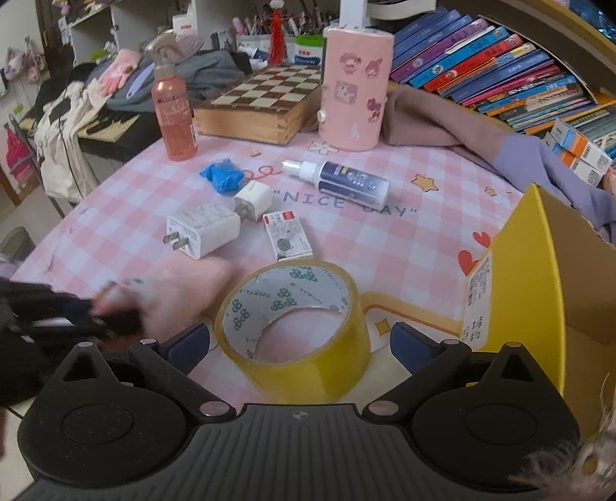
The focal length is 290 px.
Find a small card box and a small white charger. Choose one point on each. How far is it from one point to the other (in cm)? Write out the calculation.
Small card box: at (289, 235), depth ≈ 25.0 cm
Small white charger: at (254, 200), depth ≈ 26.3 cm
Offset across the image ≈ 4.7 cm
Depth offset = 26.3 - 25.0 = 1.3 cm
Total distance = √(offset across the image² + depth offset²) = √(4.7² + 1.3²) = 4.9 cm
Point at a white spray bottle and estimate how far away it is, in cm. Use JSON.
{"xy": [339, 179], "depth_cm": 28.2}
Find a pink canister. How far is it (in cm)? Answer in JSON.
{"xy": [354, 89], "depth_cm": 29.7}
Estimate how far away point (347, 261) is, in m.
0.254
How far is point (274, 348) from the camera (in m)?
0.203
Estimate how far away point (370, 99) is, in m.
0.308
